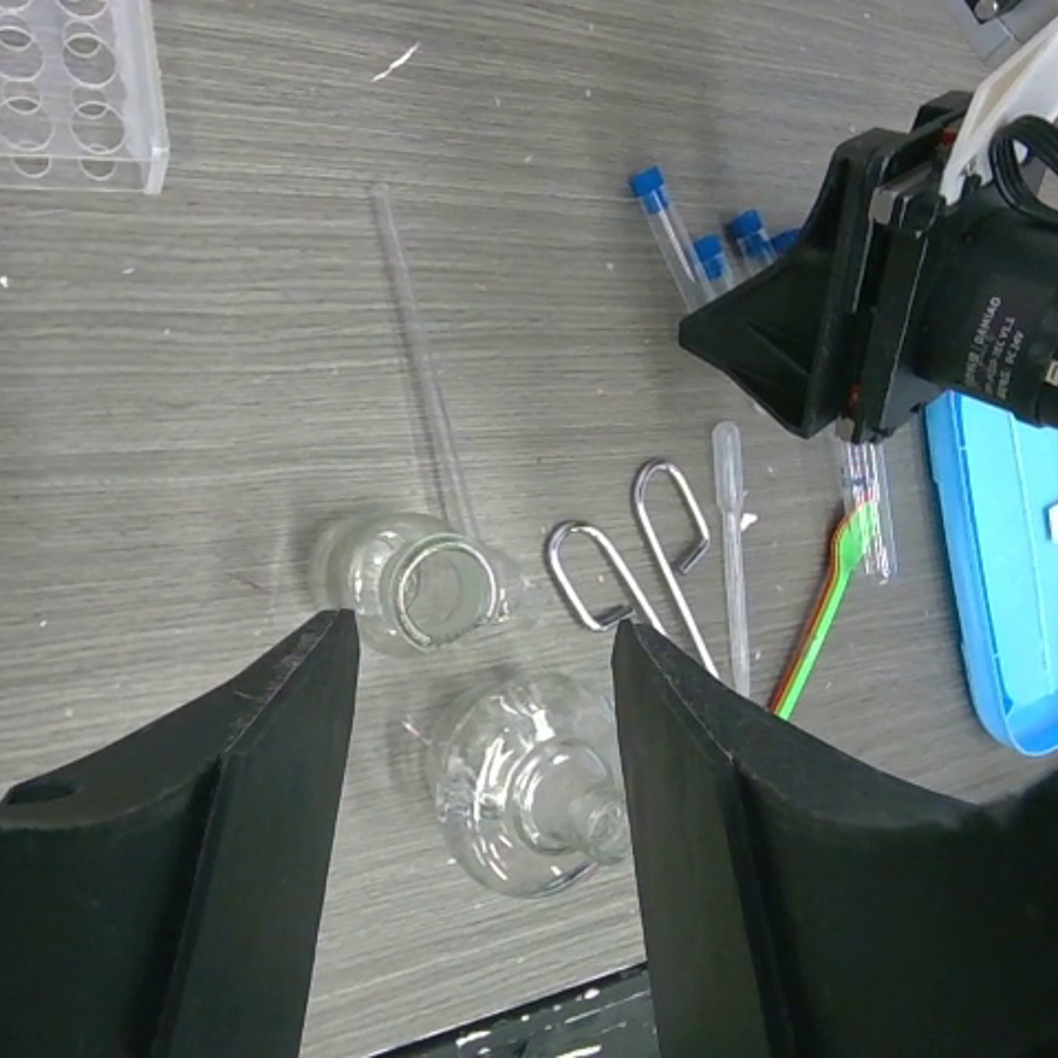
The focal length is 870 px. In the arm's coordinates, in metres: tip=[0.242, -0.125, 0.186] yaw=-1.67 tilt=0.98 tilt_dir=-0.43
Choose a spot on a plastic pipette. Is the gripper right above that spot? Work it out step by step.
Plastic pipette: at (726, 435)
Where the gripper would land: (270, 588)
Error right in the image ≈ 0.195 m
Error up in the image ≈ 0.067 m
Image right, in the arm's axes = (cos(yaw), sin(yaw)) = (cos(-1.67), sin(-1.67)) = (-0.099, -0.995)
Image up, in the arm's axes = (-sin(yaw), cos(yaw)) = (0.995, -0.099)
Move = error right × image right + error up × image up = 0.195 × (-0.099, -0.995) + 0.067 × (0.995, -0.099) = (0.047, -0.201) m
Target = tip + move = (0.242, -0.125) + (0.047, -0.201) = (0.289, -0.326) m
Length of the move = √(0.047² + (-0.201)²) = 0.206 m
Lined up (within 0.02 m)? 0.206 ≥ 0.02, so no
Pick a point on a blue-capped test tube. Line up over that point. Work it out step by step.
Blue-capped test tube: at (649, 186)
Where the gripper would land: (270, 588)
Error right in the image ≈ 0.150 m
Error up in the image ≈ 0.168 m
Image right, in the arm's axes = (cos(yaw), sin(yaw)) = (cos(-1.67), sin(-1.67)) = (-0.099, -0.995)
Image up, in the arm's axes = (-sin(yaw), cos(yaw)) = (0.995, -0.099)
Move = error right × image right + error up × image up = 0.150 × (-0.099, -0.995) + 0.168 × (0.995, -0.099) = (0.152, -0.166) m
Target = tip + move = (0.242, -0.125) + (0.152, -0.166) = (0.394, -0.291) m
Length of the move = √(0.152² + (-0.166)²) = 0.225 m
Lined up already (within 0.02 m)? 0.225 ≥ 0.02, so no
